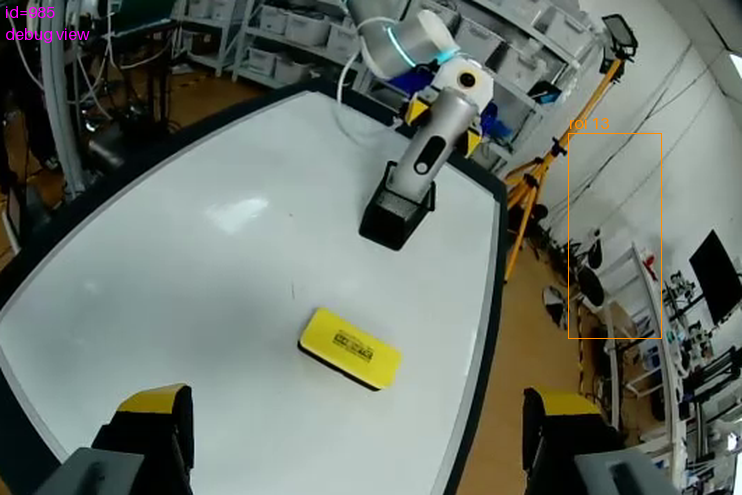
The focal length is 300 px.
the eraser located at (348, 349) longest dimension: 11.1cm
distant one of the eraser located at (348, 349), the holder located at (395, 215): The holder
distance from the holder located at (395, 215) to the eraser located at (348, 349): 19.5cm
